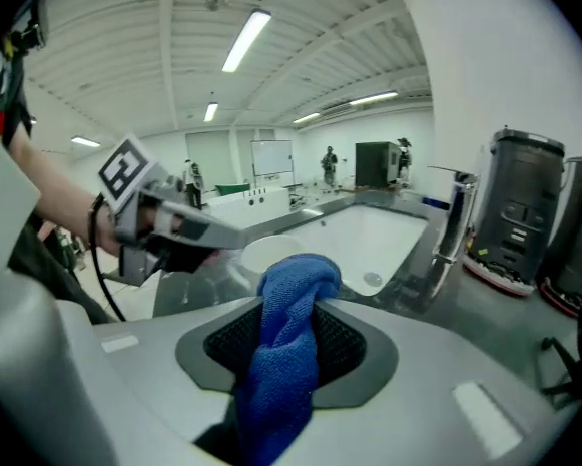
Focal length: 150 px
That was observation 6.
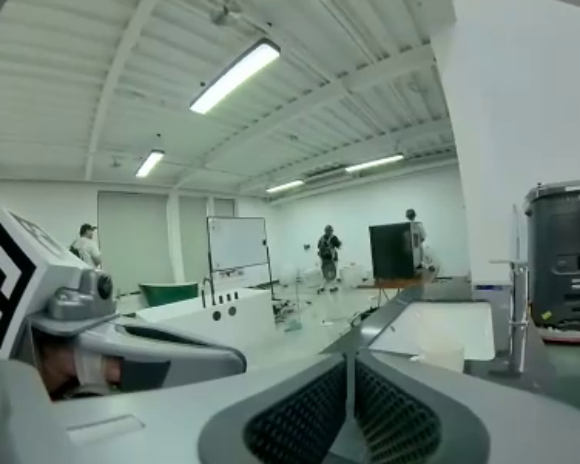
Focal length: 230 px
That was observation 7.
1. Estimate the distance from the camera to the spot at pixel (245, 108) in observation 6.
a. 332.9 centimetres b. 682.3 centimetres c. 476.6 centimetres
a. 332.9 centimetres
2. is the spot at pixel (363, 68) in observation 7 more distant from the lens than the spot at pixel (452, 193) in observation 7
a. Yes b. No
b. No
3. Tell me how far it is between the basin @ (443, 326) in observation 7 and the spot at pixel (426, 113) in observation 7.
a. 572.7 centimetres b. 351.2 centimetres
b. 351.2 centimetres
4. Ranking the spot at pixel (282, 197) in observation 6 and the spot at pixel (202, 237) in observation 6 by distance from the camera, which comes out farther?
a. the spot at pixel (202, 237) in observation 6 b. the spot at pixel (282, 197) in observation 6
b. the spot at pixel (282, 197) in observation 6
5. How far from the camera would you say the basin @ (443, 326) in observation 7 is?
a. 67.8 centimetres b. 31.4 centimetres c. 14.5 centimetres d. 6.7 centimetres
a. 67.8 centimetres
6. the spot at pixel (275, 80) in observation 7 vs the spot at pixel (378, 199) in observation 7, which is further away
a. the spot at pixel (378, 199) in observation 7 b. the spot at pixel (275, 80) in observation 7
a. the spot at pixel (378, 199) in observation 7
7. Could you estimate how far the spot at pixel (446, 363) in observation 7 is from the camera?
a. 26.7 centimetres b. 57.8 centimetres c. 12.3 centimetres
a. 26.7 centimetres
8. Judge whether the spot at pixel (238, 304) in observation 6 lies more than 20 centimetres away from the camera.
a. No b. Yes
a. No
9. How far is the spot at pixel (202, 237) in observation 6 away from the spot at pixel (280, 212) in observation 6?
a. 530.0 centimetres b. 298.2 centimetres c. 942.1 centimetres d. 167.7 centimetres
b. 298.2 centimetres
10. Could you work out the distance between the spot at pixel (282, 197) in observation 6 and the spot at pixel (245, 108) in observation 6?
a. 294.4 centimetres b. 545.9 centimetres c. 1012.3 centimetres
a. 294.4 centimetres
